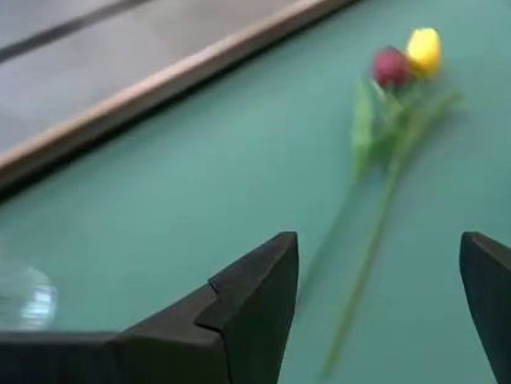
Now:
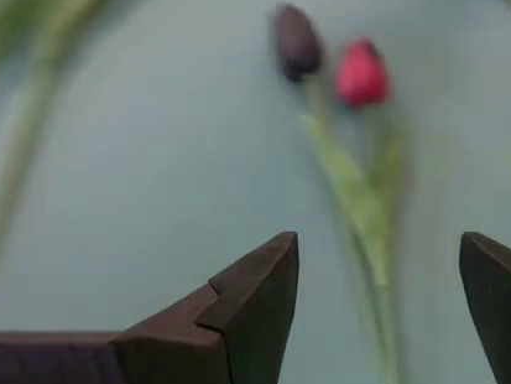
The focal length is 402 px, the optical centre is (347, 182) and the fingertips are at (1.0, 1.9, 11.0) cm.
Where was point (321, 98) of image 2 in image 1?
out of view
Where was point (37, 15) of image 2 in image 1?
[393, 143]
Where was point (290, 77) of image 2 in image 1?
out of view
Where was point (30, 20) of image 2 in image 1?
[389, 147]
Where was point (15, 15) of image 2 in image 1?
[383, 145]
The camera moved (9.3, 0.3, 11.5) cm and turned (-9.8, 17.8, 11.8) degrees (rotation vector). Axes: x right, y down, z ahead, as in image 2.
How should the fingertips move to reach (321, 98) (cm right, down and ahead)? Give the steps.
Same point in image 1: out of view, so can't triangulate
Depth ≈ 26.7 cm
Right of the camera = (x - centre x) × depth / focal length = (321 - 347) × 26.7 / 402 = -1.7 cm
Down from the camera = (y - centre y) × depth / focal length = (98 - 182) × 26.7 / 402 = -5.6 cm
From the fingertips = (right, down, depth) - fingertips = (-1.7, -5.6, 26.7) - (1.0, 1.9, 11.0) = (-2.7, -7.5, 15.7) cm
Would closing now pinch that exact spot? no
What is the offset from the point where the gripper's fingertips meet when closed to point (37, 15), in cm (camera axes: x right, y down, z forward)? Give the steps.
Same point in image 1: (393, 143)
Lens distortion: small
Without the rotation = (393, 143) rotated by (9.8, -17.8, -11.8) degrees = (250, 75)
Parallax in x = 250 - 37 = 213 px
Pixels from centre = 250 - 347 = -97 px
Depth = (focal length × move right - pixels from centre × move ahead) / parallax = (402 × 9.3 - (-97) × 11.5) / 213 = (3738.6 - (-1115.5)) / 213 = 4854.1 / 213 = 22.8 cm
Right of the camera ≈ -17.8 cm
Down from the camera ≈ -9.6 cm
From the fingertips = (right, down, depth) - fingertips = (-17.8, -9.6, 22.8) - (1.0, 1.9, 11.0) = (-18.8, -11.5, 11.8) cm
Would closing now pinch that exact spot? no
